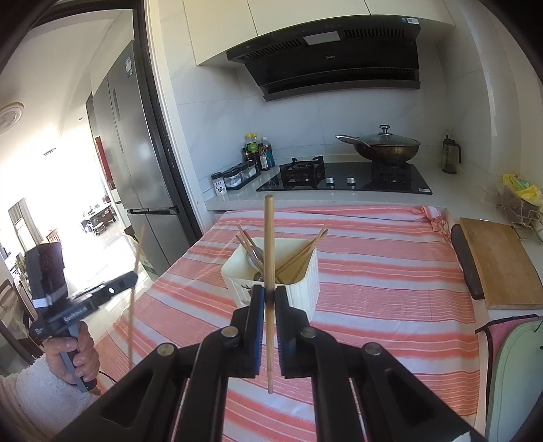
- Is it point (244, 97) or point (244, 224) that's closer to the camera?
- point (244, 224)
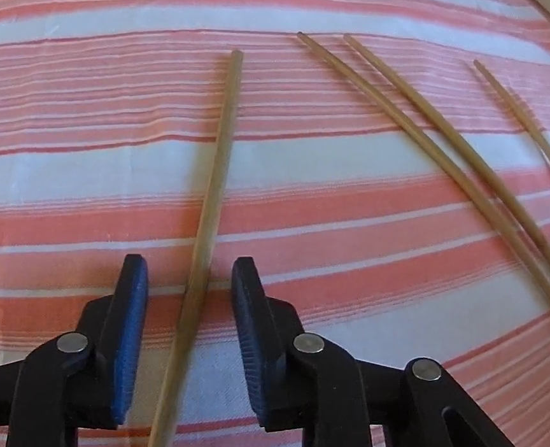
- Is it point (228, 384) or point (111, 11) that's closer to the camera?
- point (228, 384)
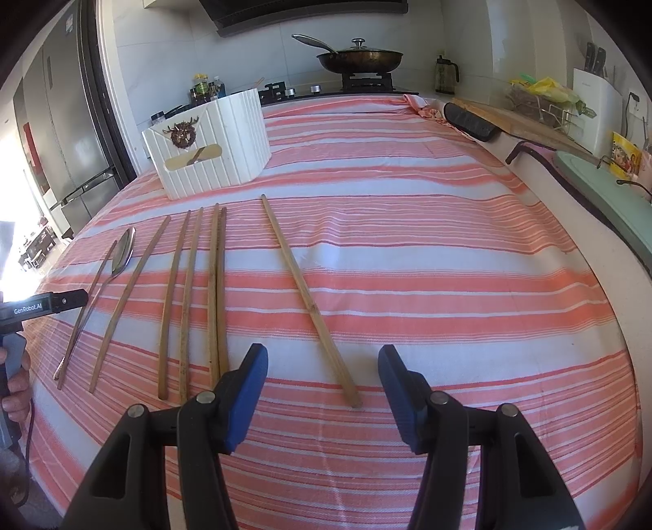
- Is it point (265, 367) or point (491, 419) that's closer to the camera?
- point (491, 419)
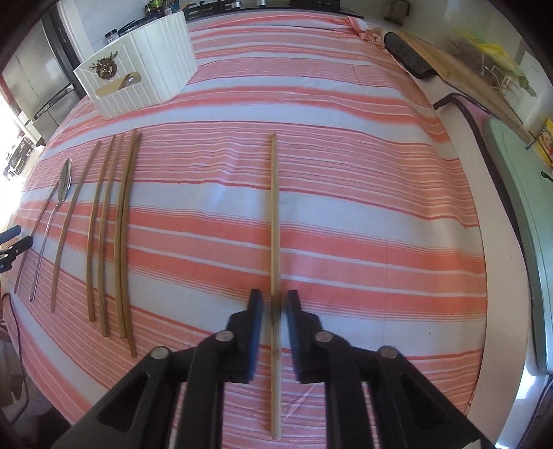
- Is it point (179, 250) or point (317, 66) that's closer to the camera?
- point (179, 250)
